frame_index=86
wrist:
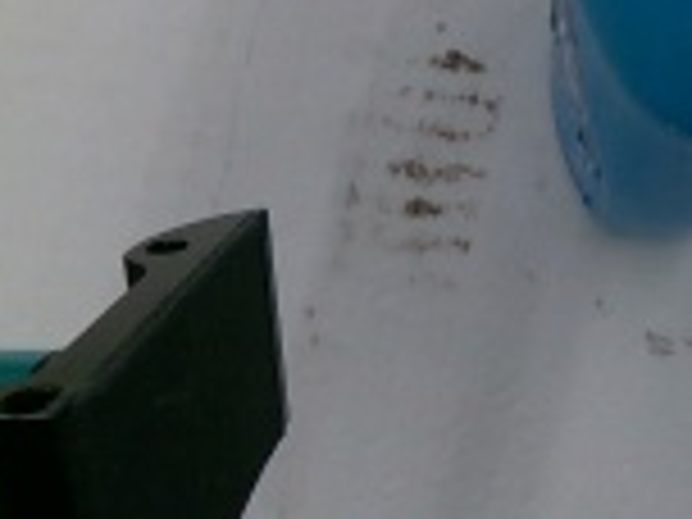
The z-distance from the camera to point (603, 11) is 5.4 inches.
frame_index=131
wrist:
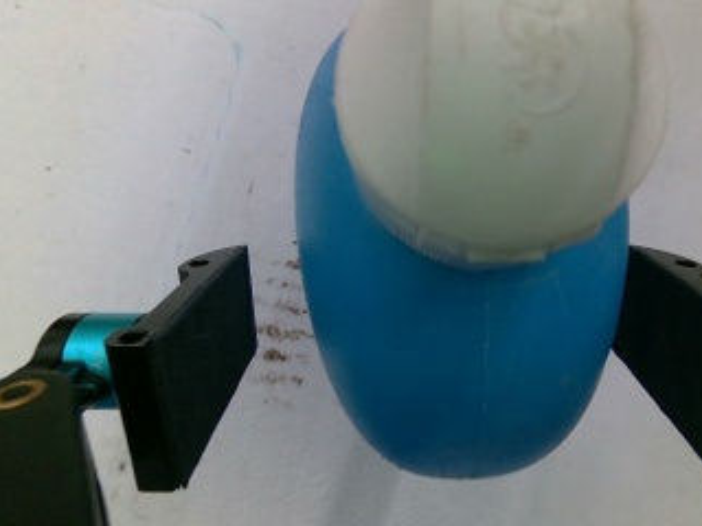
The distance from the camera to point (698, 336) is 3.0 inches.
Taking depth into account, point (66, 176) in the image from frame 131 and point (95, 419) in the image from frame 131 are 4.8 inches apart.
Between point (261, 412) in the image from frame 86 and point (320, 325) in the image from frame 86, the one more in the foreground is point (261, 412) in the image from frame 86.
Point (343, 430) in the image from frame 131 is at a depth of 8.8 inches.
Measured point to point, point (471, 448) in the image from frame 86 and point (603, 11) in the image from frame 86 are 6.9 inches apart.
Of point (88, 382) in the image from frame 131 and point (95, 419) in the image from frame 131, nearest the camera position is point (88, 382) in the image from frame 131.
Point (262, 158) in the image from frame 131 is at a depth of 9.7 inches.
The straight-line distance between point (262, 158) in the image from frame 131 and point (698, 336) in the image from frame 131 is 8.3 inches.
